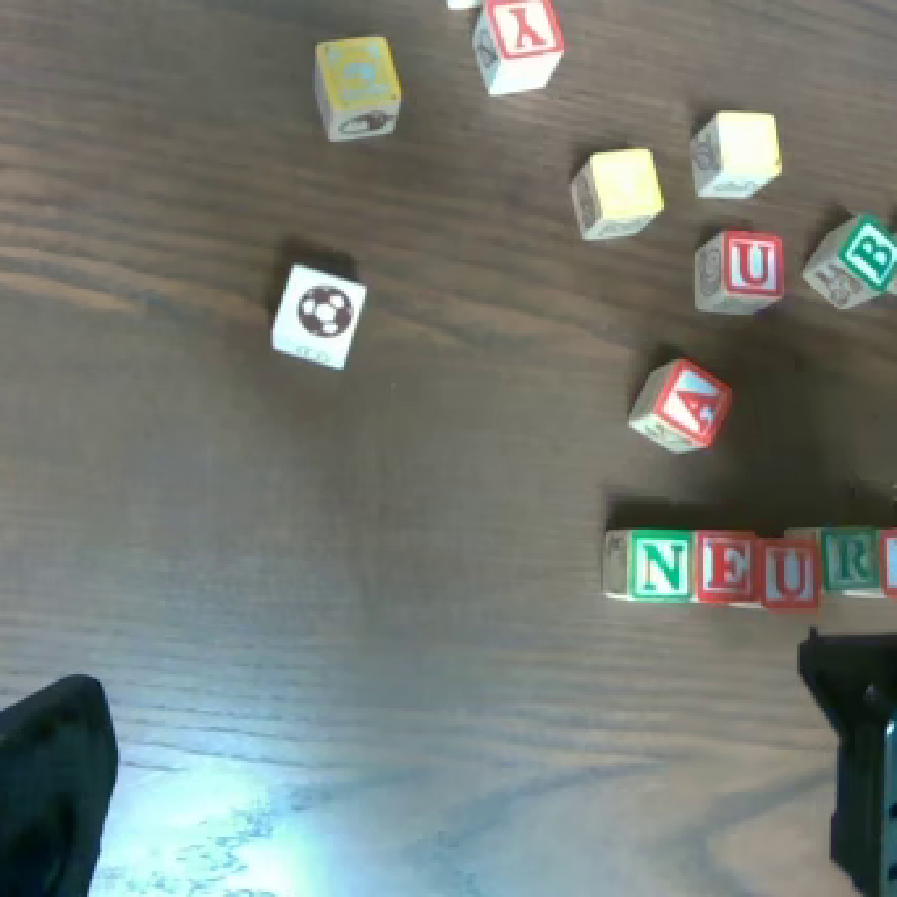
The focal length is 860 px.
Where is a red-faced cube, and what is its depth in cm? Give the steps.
Location: (743, 255)
Edges: (696, 272), (782, 272)
Apparent size = 782 - 696 = 86 px
Physical size ≈ 3.9 cm
Depth = focal length · physical size / apparent size = 860 · 3.9 / 86 = 39.0 cm
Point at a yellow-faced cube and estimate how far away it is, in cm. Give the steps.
Location: (615, 187)
Edges: (575, 201), (658, 185)
Apparent size = √((658 - 575)² + (201 - 185)²) = 85 px
Physical size ≈ 3.8 cm
Depth = focal length · physical size / apparent size = 860 · 3.8 / 85 = 38.4 cm
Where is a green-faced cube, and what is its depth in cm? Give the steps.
Location: (853, 266)
Edges: (828, 297), (883, 228)
Apparent size = √((883 - 828)² + (297 - 228)²) = 88 px
Physical size ≈ 4.1 cm
Depth = focal length · physical size / apparent size = 860 · 4.1 / 88 = 40.1 cm
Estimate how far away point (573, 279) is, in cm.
40.0
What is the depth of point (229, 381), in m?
0.355
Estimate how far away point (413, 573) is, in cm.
36.2
